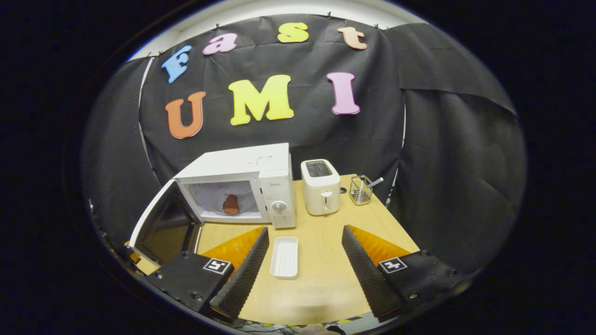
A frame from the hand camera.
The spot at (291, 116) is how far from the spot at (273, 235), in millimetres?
670 mm
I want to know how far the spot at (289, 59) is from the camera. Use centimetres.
62 cm
